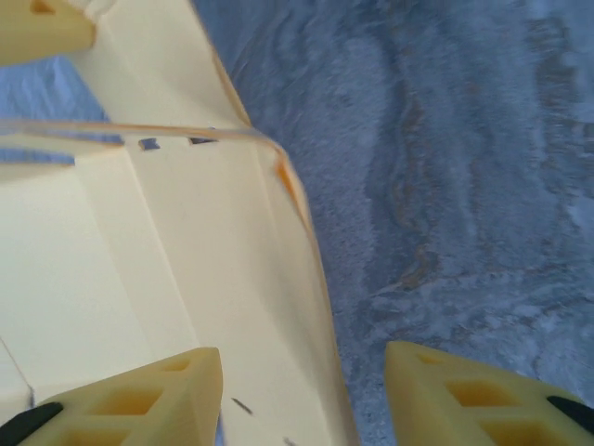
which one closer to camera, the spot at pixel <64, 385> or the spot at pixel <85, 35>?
The spot at pixel <85, 35>.
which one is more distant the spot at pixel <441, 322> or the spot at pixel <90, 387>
The spot at pixel <441, 322>.
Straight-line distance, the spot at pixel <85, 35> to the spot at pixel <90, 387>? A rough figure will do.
11 centimetres.
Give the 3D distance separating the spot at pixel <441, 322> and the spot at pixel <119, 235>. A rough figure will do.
21 centimetres.
